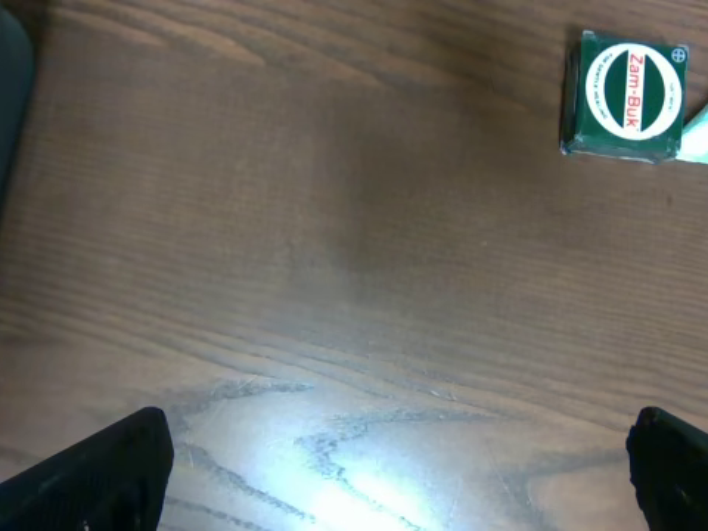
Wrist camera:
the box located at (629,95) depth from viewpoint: 0.25 metres.
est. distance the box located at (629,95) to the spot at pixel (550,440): 0.20 metres.
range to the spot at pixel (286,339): 0.28 metres.
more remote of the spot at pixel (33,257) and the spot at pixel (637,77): The spot at pixel (33,257).
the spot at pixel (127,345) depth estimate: 0.29 metres.
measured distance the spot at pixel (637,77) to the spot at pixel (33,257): 0.36 metres.
